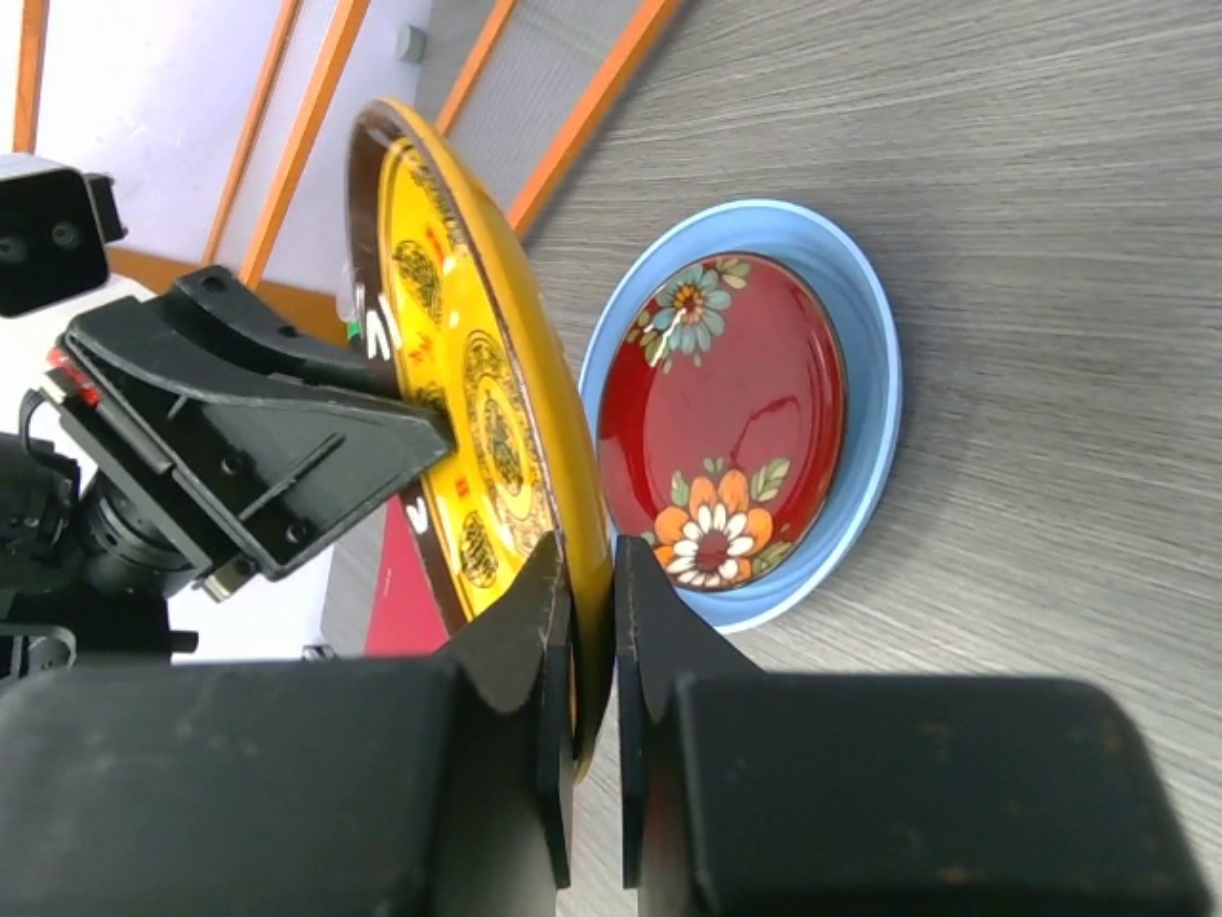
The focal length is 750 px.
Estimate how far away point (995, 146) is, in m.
0.278
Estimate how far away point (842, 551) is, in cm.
28.1
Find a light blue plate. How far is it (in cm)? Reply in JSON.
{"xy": [808, 243], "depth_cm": 31.5}
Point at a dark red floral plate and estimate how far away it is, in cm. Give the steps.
Pixel: (722, 396)
Opposite edges: (686, 588), (756, 257)
Size in the image = sqrt((756 - 686)**2 + (588 - 257)**2) = 338 px
Actual size ~ 15.5 cm
Depth = focal length * actual size / size in the image = 750 * 15.5 / 338 = 34.4 cm
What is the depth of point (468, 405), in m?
0.195
